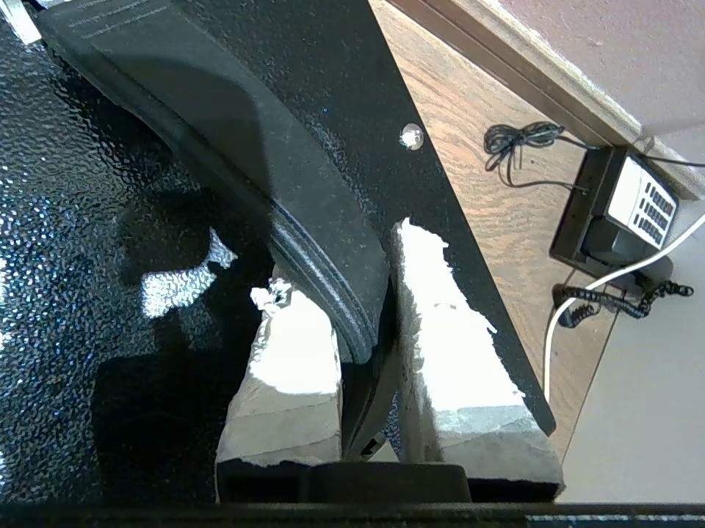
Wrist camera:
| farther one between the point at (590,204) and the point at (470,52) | The point at (590,204). |
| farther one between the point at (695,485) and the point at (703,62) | The point at (695,485). |
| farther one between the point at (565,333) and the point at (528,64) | The point at (565,333). |
